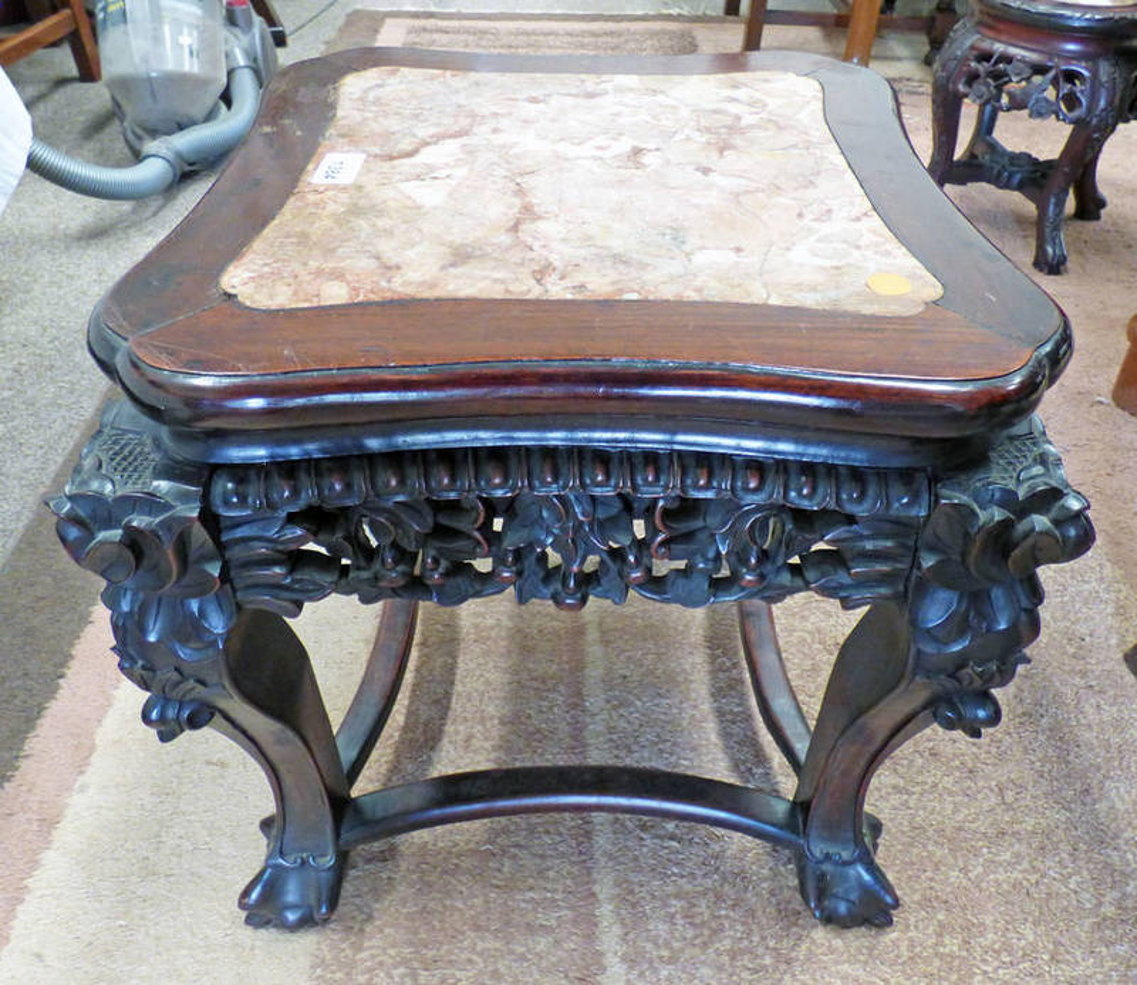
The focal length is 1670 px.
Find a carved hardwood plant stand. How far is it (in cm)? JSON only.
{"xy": [570, 427], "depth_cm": 71.1}
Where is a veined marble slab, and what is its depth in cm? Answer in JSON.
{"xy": [580, 198], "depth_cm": 84.0}
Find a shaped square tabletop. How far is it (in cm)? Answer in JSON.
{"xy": [574, 262], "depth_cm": 77.9}
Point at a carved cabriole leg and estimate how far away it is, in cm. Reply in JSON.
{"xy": [209, 653], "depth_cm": 76.3}
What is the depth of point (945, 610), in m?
0.744
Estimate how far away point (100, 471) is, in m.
0.722
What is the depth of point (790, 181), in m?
0.865
